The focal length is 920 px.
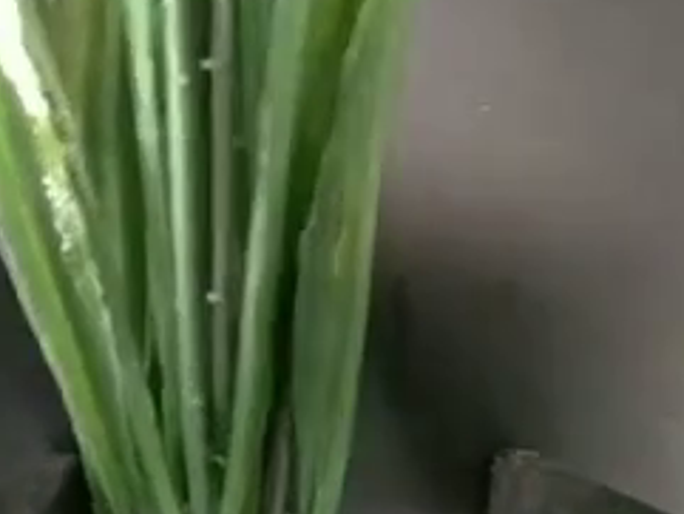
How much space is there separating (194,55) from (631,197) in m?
0.053

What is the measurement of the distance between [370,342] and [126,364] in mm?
32

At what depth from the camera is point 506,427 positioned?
0.107 meters

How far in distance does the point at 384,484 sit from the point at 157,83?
5.5cm

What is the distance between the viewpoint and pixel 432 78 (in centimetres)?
9.7

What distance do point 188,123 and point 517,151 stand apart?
0.040 meters

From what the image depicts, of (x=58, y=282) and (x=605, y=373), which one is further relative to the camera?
(x=605, y=373)

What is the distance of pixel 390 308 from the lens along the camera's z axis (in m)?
0.101

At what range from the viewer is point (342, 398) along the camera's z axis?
0.085 metres

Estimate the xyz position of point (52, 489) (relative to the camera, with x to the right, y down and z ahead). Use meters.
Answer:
(-0.028, 0.023, 0.086)

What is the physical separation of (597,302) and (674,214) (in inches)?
0.48

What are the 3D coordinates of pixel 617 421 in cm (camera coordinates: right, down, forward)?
(3.1, 1.9, 10.9)

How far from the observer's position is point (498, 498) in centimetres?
10.5

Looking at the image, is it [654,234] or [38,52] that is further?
[654,234]

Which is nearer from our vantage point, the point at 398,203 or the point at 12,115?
the point at 12,115

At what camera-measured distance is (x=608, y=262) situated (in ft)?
0.343

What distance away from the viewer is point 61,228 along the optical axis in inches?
2.92

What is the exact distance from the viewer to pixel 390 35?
0.081 meters

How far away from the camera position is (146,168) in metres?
0.076

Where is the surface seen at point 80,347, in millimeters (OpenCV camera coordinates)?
(-22, 8, 76)

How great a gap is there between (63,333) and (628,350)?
64 mm
